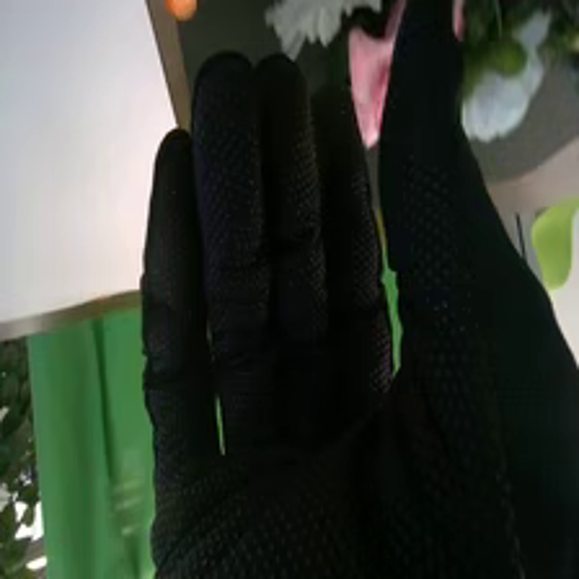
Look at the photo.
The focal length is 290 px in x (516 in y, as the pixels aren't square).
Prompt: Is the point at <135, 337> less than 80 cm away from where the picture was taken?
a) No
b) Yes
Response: a

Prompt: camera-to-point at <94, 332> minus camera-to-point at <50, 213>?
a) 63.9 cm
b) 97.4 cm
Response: b

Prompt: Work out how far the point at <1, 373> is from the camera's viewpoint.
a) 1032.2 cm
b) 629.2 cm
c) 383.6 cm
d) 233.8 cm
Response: d

